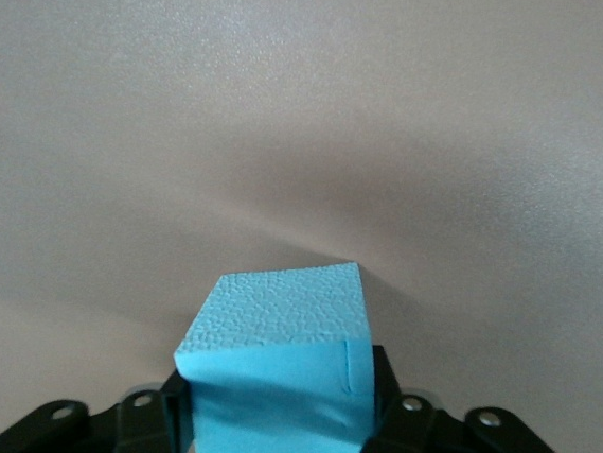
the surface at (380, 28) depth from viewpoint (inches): 6
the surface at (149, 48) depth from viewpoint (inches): 6
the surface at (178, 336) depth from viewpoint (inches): 7
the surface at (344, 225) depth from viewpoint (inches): 7
